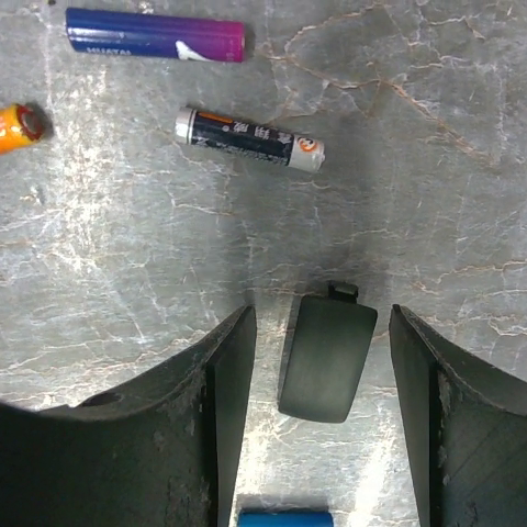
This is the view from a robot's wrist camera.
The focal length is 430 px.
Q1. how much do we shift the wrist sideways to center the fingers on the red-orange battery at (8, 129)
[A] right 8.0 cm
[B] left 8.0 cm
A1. B

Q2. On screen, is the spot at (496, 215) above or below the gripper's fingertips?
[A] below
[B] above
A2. B

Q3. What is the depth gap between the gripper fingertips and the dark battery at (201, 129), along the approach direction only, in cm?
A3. 2.3 cm

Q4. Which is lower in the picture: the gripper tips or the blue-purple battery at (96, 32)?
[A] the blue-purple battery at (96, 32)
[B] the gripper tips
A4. B

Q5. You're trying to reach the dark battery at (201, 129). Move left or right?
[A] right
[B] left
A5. B

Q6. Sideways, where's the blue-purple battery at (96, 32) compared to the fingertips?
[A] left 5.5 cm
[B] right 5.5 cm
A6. A

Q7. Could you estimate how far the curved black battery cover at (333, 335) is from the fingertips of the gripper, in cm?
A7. 0.8 cm

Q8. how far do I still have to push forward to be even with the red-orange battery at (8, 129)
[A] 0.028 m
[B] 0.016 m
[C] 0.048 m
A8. B

